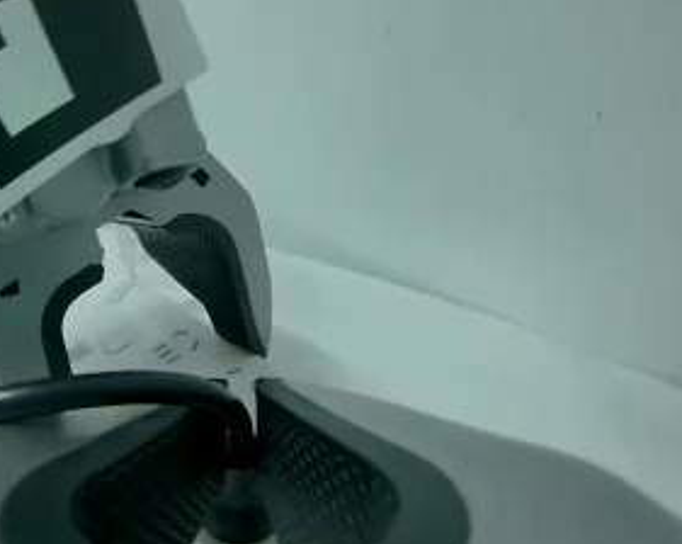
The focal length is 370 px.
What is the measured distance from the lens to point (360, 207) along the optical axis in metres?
0.273

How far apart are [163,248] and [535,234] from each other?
0.643ft

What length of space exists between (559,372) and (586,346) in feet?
0.093

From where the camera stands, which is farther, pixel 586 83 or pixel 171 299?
pixel 171 299

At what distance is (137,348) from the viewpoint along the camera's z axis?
0.578 feet

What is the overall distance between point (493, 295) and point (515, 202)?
62mm

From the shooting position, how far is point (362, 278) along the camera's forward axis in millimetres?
284

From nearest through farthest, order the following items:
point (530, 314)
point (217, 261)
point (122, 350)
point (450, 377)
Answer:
point (217, 261) < point (122, 350) < point (450, 377) < point (530, 314)

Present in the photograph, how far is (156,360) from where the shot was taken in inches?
6.74

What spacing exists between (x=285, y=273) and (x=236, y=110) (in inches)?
6.39

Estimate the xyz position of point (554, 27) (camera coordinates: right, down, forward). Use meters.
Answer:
(0.108, -0.109, 0.147)

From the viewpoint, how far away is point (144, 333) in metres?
0.184

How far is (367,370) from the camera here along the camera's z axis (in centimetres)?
20.7

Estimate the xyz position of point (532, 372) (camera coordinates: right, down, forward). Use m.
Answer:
(0.105, 0.056, 0.201)

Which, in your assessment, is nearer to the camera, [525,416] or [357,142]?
[525,416]

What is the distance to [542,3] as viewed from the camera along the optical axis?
14.4cm

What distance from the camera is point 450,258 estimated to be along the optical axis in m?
0.245

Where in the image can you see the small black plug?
(236,518)
